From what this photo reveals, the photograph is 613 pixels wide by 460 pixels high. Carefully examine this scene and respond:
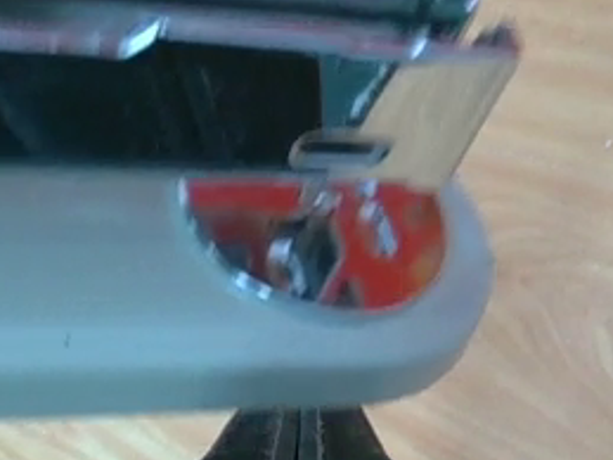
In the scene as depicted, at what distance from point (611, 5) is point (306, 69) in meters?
0.17

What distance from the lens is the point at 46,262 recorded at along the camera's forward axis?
0.08m

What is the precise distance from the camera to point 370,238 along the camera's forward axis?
98 mm

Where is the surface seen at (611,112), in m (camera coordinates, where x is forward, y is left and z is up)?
(0.235, -0.070, 0.027)

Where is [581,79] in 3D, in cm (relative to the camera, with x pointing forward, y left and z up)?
(24.2, -6.5, 3.5)

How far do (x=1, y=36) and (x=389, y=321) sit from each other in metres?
0.04

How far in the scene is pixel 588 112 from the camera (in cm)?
23.9

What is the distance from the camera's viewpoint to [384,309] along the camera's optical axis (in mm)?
95

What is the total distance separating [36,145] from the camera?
3.43 inches

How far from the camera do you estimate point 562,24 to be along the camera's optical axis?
0.25 meters

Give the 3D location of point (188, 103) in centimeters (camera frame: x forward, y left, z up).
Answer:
(8.9, 1.0, 1.1)

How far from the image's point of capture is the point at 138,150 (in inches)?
3.57

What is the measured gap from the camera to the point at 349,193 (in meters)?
0.10

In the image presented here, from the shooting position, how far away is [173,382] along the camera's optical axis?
0.09 metres
